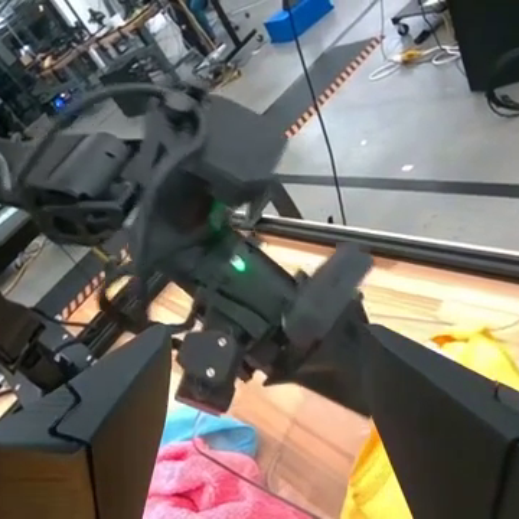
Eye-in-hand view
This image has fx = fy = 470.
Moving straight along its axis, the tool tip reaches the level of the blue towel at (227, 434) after 284 millimeters.
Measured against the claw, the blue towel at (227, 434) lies left.
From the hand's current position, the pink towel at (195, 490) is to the left.
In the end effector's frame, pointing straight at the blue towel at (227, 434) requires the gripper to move down.
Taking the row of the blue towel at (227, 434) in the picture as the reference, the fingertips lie above it.
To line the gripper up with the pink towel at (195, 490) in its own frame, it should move 40 millimeters left and 275 millimeters down.
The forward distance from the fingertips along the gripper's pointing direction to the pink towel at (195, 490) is 215 millimeters.
